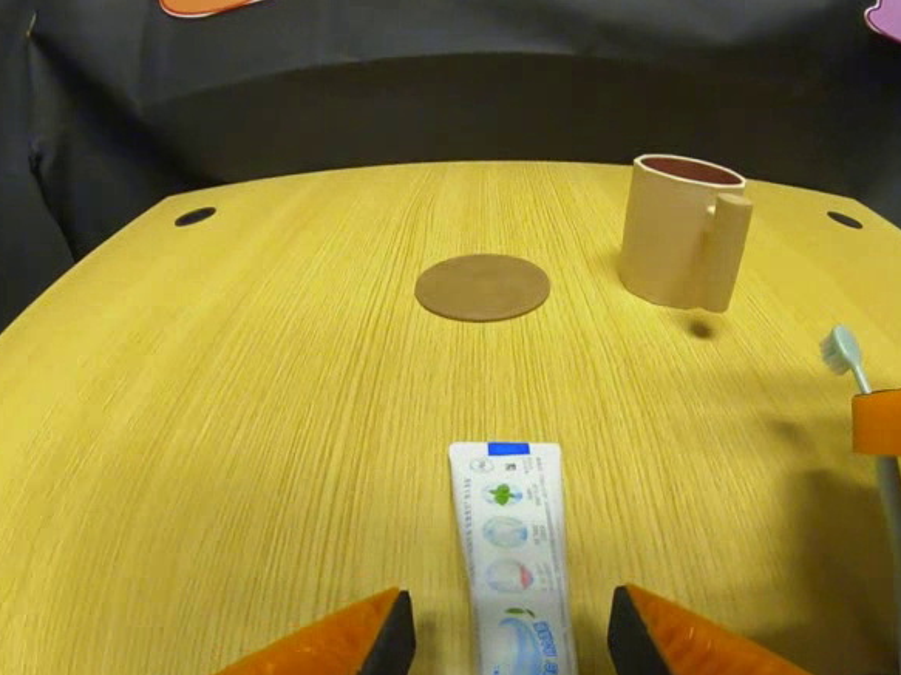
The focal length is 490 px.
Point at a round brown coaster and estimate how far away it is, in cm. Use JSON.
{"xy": [484, 286], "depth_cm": 31.7}
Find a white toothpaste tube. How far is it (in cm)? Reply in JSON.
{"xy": [504, 474], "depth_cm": 19.4}
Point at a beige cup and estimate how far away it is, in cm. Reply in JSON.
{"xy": [690, 212], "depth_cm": 25.6}
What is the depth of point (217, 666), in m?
0.136
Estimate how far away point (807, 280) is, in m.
0.349
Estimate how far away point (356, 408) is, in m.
0.236
